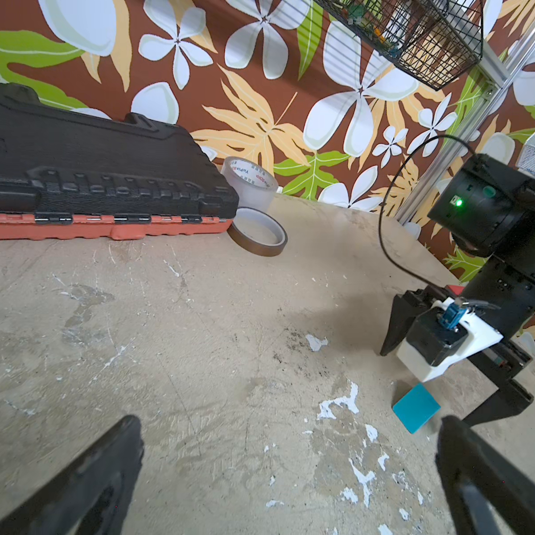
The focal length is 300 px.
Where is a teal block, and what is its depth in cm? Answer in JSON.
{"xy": [414, 409], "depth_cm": 31.4}
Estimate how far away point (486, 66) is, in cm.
65.5
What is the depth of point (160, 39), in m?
0.395
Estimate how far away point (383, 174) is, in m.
0.777
